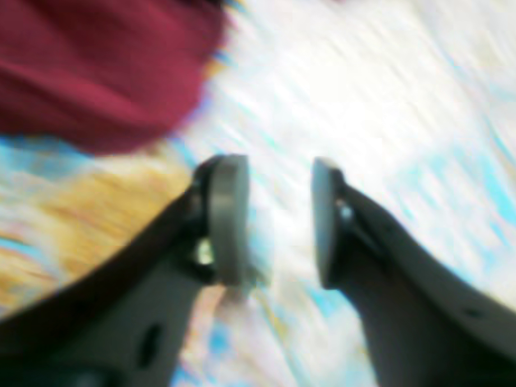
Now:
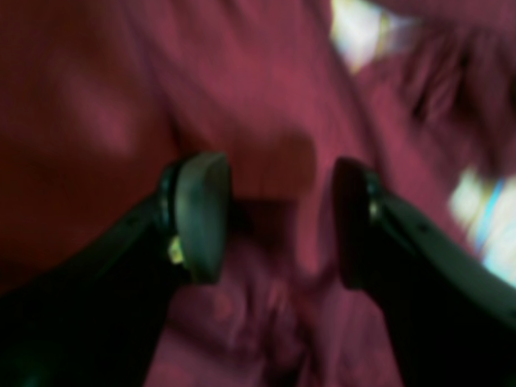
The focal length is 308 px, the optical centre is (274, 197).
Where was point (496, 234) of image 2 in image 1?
[460, 60]
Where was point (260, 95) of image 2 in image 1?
out of view
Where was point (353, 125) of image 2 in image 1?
out of view
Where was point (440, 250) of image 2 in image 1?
on the gripper
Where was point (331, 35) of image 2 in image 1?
out of view
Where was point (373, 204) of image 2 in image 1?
on the gripper
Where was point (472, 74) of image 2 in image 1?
out of view
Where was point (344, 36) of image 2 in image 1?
out of view
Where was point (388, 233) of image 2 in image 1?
on the gripper
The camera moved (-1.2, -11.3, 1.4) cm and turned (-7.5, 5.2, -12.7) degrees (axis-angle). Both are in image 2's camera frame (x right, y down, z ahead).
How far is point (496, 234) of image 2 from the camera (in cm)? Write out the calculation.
Match in image 1: (460, 60)
Lens distortion: small
Without the rotation = (460, 60) rotated by (7.5, -5.2, 12.7) degrees = (463, 61)
Disparity in y = 61 - 234 = -173 px
Pixels from centre = 61 - 197 = -136 px
Depth = (focal length · move down - pixels from centre · move ahead) / disparity = (308 · (-11.3) - (-136) · 1.4) / (-173) = (-3480.4 - (-190.4)) / (-173) = -3290 / (-173) = 19.0 cm
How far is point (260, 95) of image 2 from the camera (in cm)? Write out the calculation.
Match in image 1: out of view, so can't triangulate
Depth ≈ 13.5 cm
